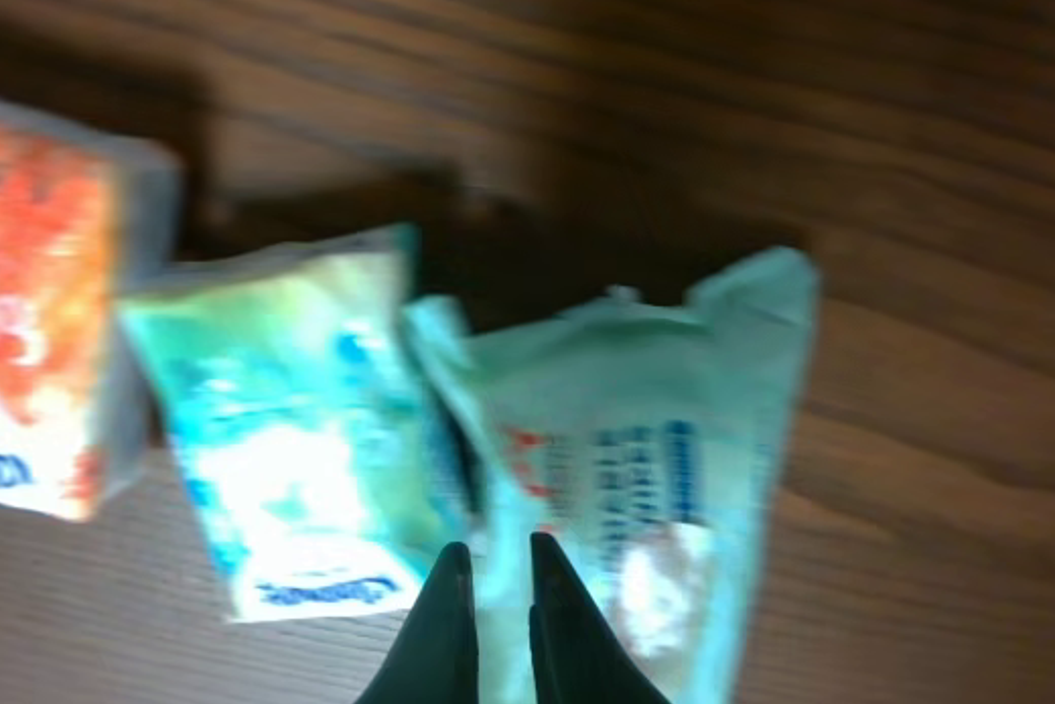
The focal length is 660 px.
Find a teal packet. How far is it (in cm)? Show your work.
Pixel: (299, 412)
Edges: (177, 456), (435, 409)
Apparent size = √((435 - 177)² + (456 - 409)²) = 262 px
Actual size ≈ 4.7 cm
Depth = focal length × actual size / apparent size = 660 × 4.7 / 262 = 11.8 cm
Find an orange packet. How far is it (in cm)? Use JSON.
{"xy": [7, 205], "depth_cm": 11.0}
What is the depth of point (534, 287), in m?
0.138
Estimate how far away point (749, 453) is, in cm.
11.4
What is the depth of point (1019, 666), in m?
0.161
